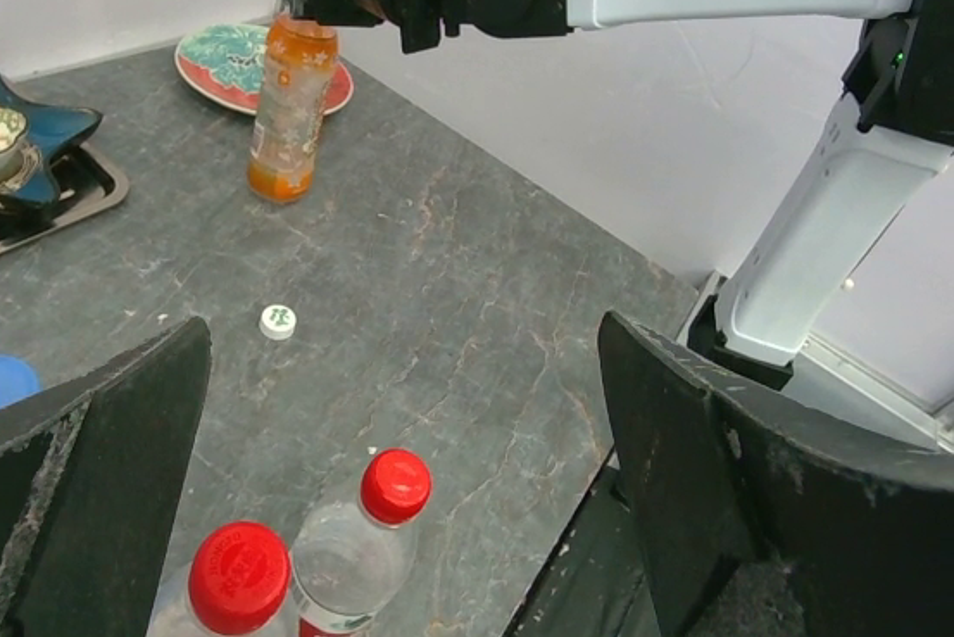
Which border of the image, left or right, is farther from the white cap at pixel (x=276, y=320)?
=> Right.
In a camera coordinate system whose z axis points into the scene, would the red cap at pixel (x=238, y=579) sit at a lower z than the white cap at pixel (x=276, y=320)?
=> Yes.
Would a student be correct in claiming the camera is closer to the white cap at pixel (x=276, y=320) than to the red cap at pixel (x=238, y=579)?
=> No.
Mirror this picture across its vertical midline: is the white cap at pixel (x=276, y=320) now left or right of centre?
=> Right.
